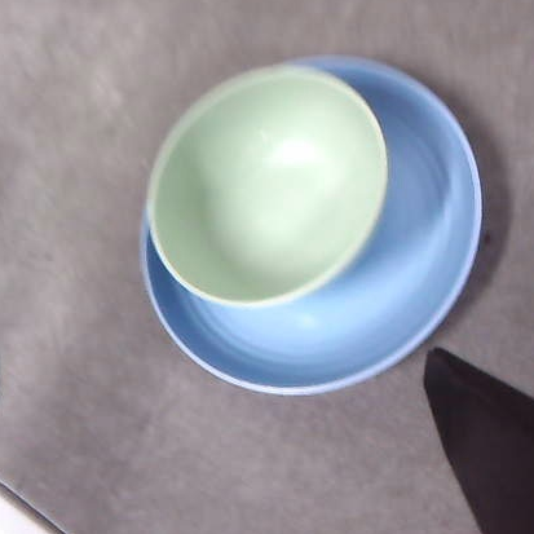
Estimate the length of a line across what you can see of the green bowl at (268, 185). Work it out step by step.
True size: about 13.3 cm
Opposite edges: (149, 185), (385, 185)
Apparent size = 385 - 149 = 236 px
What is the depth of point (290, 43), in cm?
40.0
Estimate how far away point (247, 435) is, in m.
0.332
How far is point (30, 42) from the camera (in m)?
0.532
